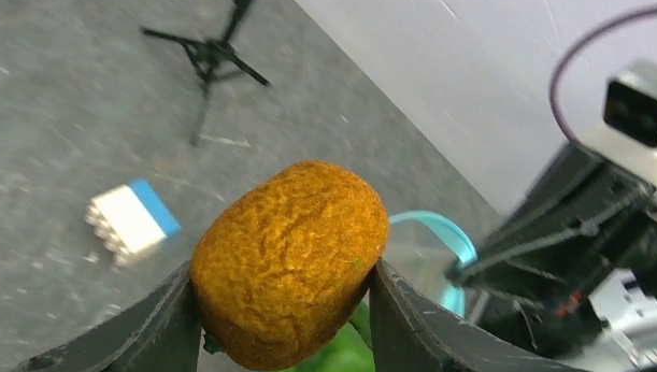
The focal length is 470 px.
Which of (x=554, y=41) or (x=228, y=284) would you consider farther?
(x=554, y=41)

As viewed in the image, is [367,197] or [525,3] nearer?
[367,197]

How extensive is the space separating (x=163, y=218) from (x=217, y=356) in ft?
0.469

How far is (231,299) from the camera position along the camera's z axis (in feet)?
0.375

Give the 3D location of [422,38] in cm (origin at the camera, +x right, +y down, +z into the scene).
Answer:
(15.8, -25.4, 82.8)

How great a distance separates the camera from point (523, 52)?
2.493ft

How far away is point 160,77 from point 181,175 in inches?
5.91

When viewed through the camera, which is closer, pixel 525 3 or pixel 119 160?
pixel 119 160

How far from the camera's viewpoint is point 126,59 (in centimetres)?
57.1

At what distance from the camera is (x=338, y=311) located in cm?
12.5

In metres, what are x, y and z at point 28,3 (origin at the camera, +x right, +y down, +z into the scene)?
(-0.358, -0.218, 0.534)

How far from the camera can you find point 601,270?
0.308 metres

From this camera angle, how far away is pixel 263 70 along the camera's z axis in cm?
71.0

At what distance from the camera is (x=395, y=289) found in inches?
4.46

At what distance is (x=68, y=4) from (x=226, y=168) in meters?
0.290

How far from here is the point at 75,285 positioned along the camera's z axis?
393 mm

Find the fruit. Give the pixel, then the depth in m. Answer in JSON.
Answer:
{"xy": [290, 262], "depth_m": 0.116}

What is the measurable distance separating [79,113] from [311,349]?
18.46 inches
